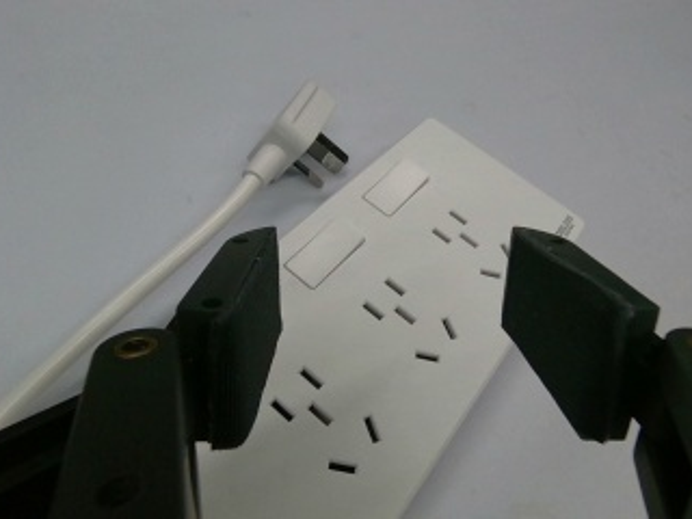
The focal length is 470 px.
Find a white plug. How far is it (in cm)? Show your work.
Position in the image: (295, 137)
Edge pixels: (273, 123), (339, 172)
Size in pixels = √((339 - 273)² + (172 - 123)²) = 82 px
Physical size ≈ 3.5 cm
Depth = focal length · physical size / size in pixels = 470 · 3.5 / 82 = 20.1 cm
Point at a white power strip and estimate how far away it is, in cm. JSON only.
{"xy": [394, 344], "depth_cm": 15.4}
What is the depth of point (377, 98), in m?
0.255
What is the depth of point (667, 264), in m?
0.230
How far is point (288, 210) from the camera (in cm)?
20.5
